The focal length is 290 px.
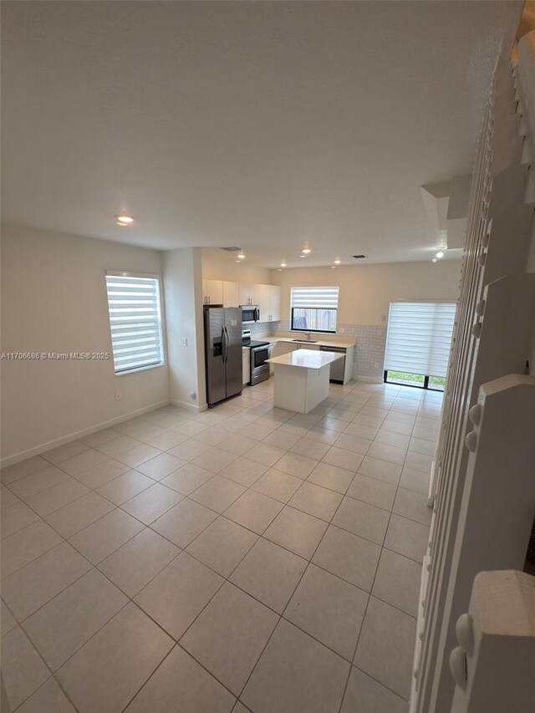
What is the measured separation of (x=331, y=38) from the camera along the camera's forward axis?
0.82m

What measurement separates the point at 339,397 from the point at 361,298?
7.24 feet

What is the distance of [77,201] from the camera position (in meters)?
2.13

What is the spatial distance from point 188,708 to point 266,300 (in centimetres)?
587

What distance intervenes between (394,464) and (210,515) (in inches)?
79.0

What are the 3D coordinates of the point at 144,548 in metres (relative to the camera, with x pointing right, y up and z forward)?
(-0.88, -1.38, 2.06)

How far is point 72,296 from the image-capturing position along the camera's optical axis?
132 inches

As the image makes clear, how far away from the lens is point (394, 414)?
4.48 meters

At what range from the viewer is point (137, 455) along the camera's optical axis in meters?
3.27

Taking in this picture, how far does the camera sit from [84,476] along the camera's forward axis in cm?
287

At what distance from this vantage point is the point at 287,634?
5.07 ft

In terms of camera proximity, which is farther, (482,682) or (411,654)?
(411,654)

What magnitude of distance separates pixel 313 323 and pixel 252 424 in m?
3.45

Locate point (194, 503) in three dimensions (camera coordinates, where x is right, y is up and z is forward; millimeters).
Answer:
(-636, -1279, 2494)

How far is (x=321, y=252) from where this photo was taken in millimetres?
4395

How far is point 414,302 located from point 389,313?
483 mm

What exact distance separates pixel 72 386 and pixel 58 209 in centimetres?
204

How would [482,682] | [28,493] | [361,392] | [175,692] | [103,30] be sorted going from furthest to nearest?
1. [361,392]
2. [28,493]
3. [175,692]
4. [103,30]
5. [482,682]

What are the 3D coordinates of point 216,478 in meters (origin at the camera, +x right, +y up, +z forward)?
(-0.50, -1.20, 2.83)

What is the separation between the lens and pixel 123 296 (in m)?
3.93

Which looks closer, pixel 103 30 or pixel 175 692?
pixel 103 30

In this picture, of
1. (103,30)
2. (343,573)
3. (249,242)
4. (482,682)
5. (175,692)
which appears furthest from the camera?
(249,242)
